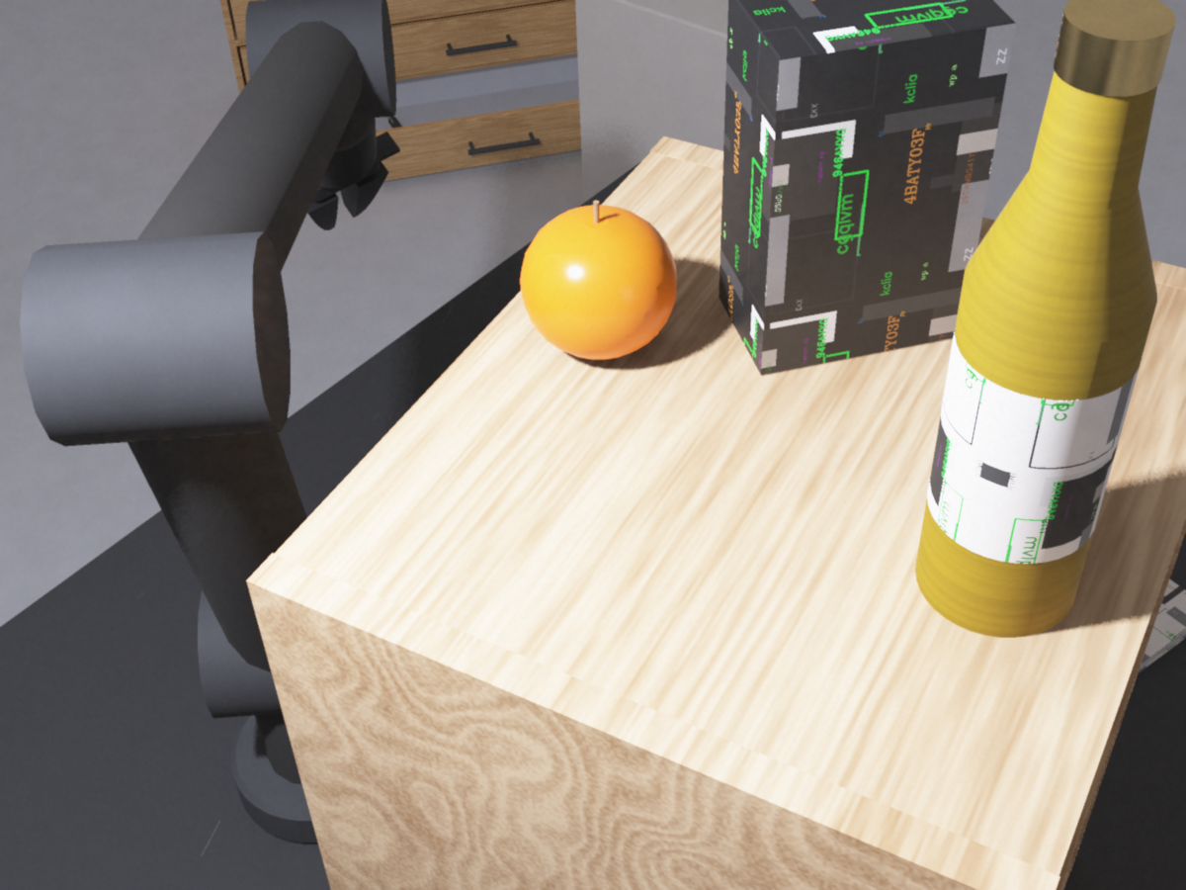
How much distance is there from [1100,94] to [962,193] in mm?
208

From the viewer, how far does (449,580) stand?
0.583 m

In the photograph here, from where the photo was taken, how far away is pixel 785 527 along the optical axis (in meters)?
0.599

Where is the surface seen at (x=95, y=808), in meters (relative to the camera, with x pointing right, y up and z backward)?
(-0.356, -0.260, -1.079)

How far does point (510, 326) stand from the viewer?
27.54 inches

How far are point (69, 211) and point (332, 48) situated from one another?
6.089 ft

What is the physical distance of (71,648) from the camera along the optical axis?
1190 mm

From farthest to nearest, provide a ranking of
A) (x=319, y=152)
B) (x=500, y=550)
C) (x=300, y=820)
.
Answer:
1. (x=300, y=820)
2. (x=319, y=152)
3. (x=500, y=550)

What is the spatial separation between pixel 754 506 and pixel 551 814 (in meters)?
0.145

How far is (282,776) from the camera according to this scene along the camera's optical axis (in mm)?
1052

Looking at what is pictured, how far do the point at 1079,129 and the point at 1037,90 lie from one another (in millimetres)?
2725

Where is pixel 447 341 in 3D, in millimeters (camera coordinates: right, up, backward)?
(-141, 100, -1462)

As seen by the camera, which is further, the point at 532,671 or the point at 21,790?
the point at 21,790

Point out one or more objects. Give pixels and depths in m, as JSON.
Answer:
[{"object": "bottle", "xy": [1049, 340], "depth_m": 0.462}]

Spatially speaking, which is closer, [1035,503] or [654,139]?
[1035,503]

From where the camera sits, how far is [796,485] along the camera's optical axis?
617 mm

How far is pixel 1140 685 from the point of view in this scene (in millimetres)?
1132

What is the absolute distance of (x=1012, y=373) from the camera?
1.562 ft
